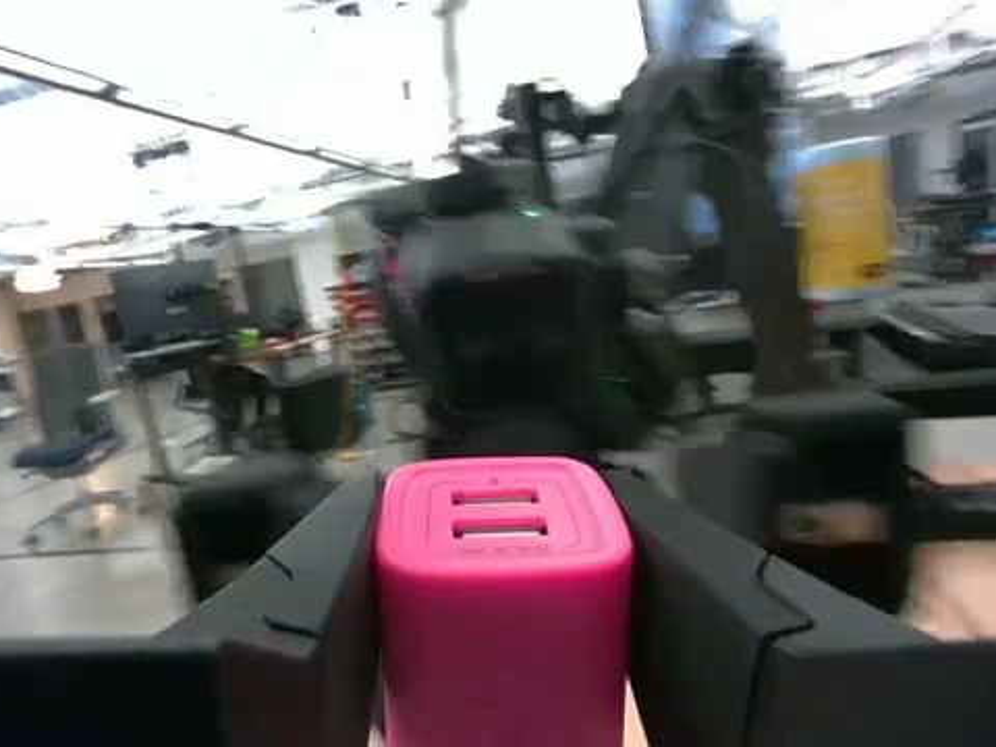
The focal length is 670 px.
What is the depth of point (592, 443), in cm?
18.7
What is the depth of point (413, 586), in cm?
7.2
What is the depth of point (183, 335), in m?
4.00
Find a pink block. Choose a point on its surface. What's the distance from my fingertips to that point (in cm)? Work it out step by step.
Where the fingertips would meet: pixel (499, 496), depth: about 11.0 cm
Pink block: pixel (501, 600), depth: about 7.2 cm
Forward = object depth - fingertip depth = 7.2 - 11.0 = -3.8 cm
Right of the fingertips: about -0.3 cm
Down from the fingertips: about 0.5 cm
Distance = sqrt(forward^2 + right^2 + down^2) = sqrt((-3.8)^2 + (-0.3)^2 + 0.5^2) = 3.8 cm
